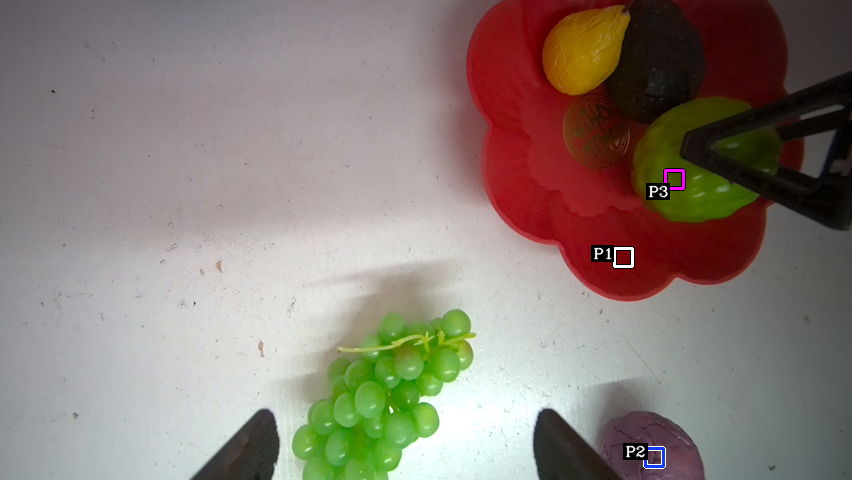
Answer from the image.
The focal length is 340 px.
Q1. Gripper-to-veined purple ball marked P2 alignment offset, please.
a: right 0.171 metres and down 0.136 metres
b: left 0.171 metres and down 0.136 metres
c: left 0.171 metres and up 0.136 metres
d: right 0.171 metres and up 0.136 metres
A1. a

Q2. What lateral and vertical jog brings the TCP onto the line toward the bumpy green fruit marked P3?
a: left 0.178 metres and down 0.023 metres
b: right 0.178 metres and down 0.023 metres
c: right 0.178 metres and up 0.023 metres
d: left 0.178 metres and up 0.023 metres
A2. c

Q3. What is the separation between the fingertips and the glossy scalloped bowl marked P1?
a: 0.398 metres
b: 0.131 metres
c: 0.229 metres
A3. c

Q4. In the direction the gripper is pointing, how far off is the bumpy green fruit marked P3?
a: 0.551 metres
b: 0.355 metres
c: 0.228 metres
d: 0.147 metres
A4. d

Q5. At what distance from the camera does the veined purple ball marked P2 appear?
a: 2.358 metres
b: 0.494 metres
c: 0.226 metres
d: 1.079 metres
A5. c

